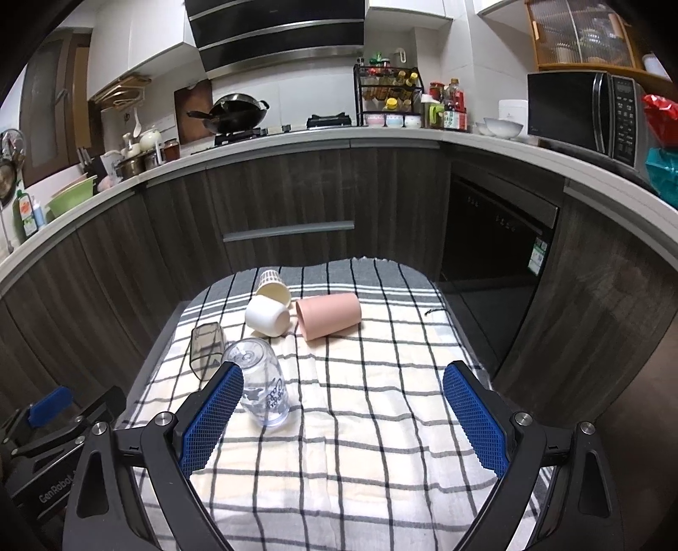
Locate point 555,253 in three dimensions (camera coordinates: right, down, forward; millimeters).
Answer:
(451, -80, 413)

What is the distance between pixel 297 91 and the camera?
3.711ft

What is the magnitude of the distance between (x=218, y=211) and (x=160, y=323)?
2.022ft

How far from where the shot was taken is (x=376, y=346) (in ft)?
1.42

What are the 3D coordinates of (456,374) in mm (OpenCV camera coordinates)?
(48, 35, 100)

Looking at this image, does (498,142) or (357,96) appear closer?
(498,142)

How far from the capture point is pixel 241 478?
24.8 centimetres

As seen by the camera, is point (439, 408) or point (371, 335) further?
point (371, 335)

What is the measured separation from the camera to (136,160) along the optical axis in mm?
1070

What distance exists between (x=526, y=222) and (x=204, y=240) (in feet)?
3.95

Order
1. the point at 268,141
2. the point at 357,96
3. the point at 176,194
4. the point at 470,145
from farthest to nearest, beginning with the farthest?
1. the point at 357,96
2. the point at 176,194
3. the point at 268,141
4. the point at 470,145

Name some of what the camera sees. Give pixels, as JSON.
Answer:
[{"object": "microwave", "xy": [588, 114]}, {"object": "clear cup", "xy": [260, 387]}]

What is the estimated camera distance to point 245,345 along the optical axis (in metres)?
0.29

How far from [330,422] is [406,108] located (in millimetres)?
1346

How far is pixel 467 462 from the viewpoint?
0.807 feet

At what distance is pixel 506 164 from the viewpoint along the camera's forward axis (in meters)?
0.54

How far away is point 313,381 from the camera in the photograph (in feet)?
1.24

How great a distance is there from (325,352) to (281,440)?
0.564ft
